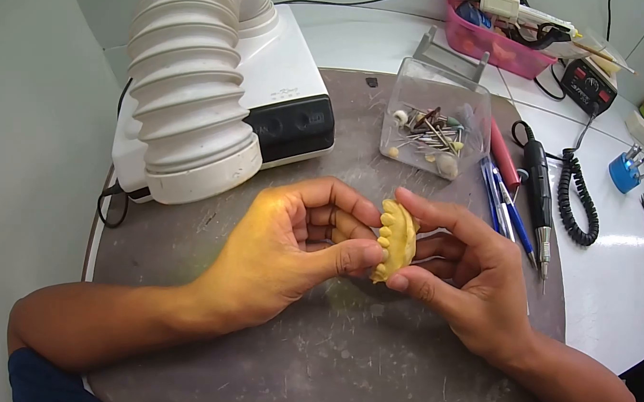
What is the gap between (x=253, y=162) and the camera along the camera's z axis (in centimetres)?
13.7

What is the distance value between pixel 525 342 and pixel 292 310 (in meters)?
0.178

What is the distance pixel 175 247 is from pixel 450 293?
222 mm

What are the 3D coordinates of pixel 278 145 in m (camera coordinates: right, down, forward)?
(-0.035, -0.044, 0.230)

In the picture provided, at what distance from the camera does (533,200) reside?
0.843ft

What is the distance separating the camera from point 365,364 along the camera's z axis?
201 millimetres

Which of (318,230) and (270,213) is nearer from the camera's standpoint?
(270,213)

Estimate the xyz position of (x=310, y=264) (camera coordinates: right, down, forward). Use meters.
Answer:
(-0.007, 0.037, 0.169)

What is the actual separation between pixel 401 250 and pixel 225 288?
109 millimetres

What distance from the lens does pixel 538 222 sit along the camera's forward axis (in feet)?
0.800

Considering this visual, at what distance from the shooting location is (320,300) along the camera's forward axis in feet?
0.728

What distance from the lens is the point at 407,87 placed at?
297 millimetres

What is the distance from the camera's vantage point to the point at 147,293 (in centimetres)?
16.4

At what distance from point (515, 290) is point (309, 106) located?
200mm

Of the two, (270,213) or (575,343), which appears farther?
(575,343)

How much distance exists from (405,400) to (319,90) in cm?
26.0

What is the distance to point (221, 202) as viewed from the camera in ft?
0.836

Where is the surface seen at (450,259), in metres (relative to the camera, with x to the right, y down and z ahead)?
(0.097, 0.044, 0.204)

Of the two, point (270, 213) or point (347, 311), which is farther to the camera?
point (347, 311)

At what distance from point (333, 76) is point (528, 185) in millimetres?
257

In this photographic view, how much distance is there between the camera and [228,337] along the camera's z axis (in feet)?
0.677
